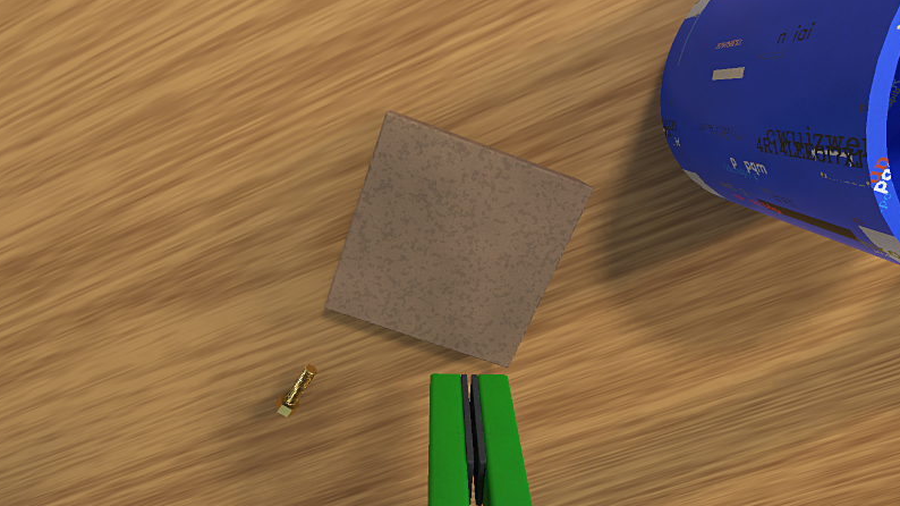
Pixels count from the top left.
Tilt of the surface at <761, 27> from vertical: 1 deg
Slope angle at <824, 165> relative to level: 90 deg
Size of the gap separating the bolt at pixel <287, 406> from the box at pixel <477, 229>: 4 cm
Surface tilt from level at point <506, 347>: 0 deg
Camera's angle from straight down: 20 deg
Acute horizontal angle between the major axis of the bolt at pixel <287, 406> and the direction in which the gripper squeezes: 57 deg
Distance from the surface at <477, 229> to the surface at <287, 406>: 13 cm
